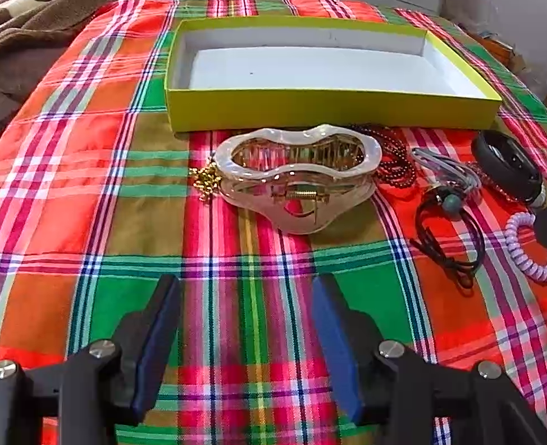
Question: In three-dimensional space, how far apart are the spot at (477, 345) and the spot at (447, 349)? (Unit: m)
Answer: about 0.020 metres

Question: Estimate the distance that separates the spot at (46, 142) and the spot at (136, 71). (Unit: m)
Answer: about 0.117 metres

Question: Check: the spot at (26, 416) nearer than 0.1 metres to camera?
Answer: yes

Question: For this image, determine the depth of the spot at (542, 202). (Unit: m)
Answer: about 0.215 metres

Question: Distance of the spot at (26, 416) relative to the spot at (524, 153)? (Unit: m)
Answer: about 0.317 metres

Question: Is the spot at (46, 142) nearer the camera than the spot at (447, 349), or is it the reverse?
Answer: the spot at (447, 349)

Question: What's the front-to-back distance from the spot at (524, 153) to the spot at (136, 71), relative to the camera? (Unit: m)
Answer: about 0.068 metres

